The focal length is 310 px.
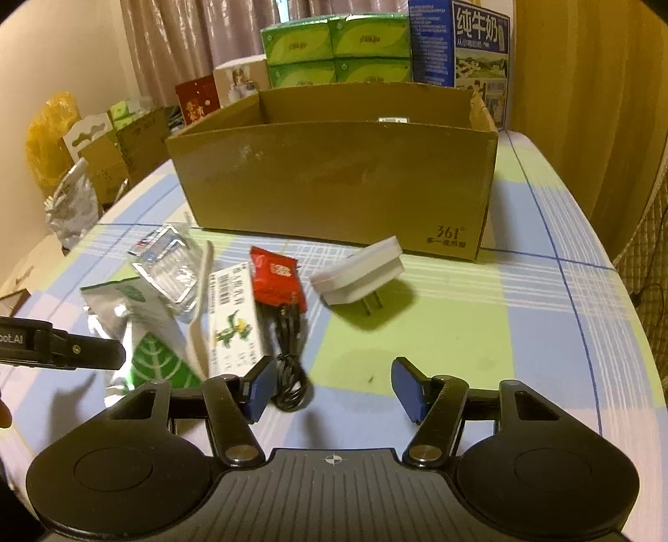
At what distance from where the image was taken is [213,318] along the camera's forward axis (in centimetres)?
22.6

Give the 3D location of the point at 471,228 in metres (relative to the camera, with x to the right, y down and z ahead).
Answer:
(0.121, -0.053, 0.254)

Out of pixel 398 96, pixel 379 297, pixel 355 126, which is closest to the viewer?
pixel 355 126

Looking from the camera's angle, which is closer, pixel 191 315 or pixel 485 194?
pixel 485 194

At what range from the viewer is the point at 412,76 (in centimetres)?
43.9

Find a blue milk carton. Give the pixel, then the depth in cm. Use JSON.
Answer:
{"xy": [459, 42], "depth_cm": 35.9}

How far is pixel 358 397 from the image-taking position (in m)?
0.198

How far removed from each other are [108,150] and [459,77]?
1.224 m

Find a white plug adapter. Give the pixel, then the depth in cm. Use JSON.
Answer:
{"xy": [358, 271], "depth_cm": 21.3}

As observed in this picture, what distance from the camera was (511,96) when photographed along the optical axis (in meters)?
0.500

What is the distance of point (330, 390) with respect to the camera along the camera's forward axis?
0.204m

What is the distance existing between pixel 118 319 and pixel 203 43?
1670mm

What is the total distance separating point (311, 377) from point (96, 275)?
1.119 feet

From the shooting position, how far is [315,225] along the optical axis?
31.0cm

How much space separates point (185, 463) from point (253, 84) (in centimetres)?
64.6

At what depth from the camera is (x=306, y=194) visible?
0.936ft

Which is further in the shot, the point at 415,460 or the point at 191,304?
the point at 191,304

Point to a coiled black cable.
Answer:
(289, 375)

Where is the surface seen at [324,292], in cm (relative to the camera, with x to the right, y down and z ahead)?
(-0.8, 0.3, 24.6)

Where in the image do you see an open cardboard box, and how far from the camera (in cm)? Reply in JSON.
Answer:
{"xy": [334, 179], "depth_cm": 26.3}

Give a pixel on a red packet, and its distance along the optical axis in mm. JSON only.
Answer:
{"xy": [275, 274], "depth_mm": 260}

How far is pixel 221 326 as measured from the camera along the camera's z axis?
22.0cm
